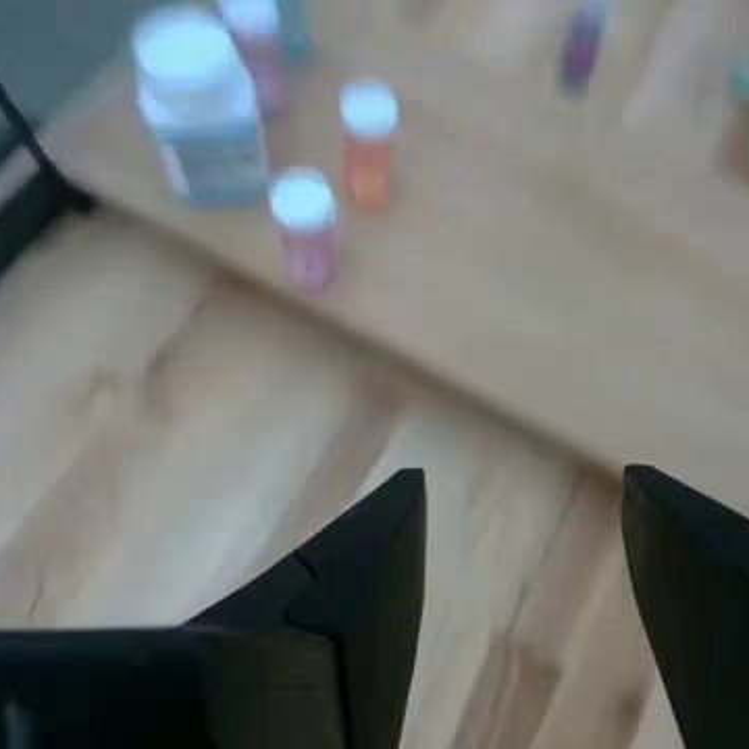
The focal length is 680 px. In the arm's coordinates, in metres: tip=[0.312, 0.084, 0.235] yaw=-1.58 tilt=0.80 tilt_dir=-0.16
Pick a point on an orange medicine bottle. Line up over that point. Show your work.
Orange medicine bottle: at (369, 111)
Going straight down, the gripper lands at: (406, 631)
Offset right in the image: about -0.034 m
Offset up in the image: about 0.212 m
Image right, in the arm's axes = (cos(yaw), sin(yaw)) = (cos(-1.58), sin(-1.58)) = (-0.009, -1.000)
Image up, in the arm's axes = (-sin(yaw), cos(yaw)) = (1.000, -0.009)
Move = offset right * image right + offset up * image up = -0.034 * (-0.009, -1.000) + 0.212 * (1.000, -0.009) = (0.212, 0.032) m
New position = tip + move = (0.312, 0.084) + (0.212, 0.032) = (0.524, 0.116) m
Length of the move = sqrt(0.212^2 + 0.032^2) = 0.214 m
Already lined up (within 0.02 m)? 0.214 >= 0.02, so no
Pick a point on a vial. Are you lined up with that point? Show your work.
Vial: at (300, 190)
Going straight down, the gripper lands at: (406, 631)
Offset right in the image: about -0.060 m
Offset up in the image: about 0.163 m
Image right, in the arm's axes = (cos(yaw), sin(yaw)) = (cos(-1.58), sin(-1.58)) = (-0.009, -1.000)
Image up, in the arm's axes = (-sin(yaw), cos(yaw)) = (1.000, -0.009)
Move = offset right * image right + offset up * image up = -0.060 * (-0.009, -1.000) + 0.163 * (1.000, -0.009) = (0.164, 0.059) m
New position = tip + move = (0.312, 0.084) + (0.164, 0.059) = (0.476, 0.143) m
Length of the move = sqrt(0.164^2 + 0.059^2) = 0.174 m
Lined up (within 0.02 m)? 0.174 >= 0.02, so no
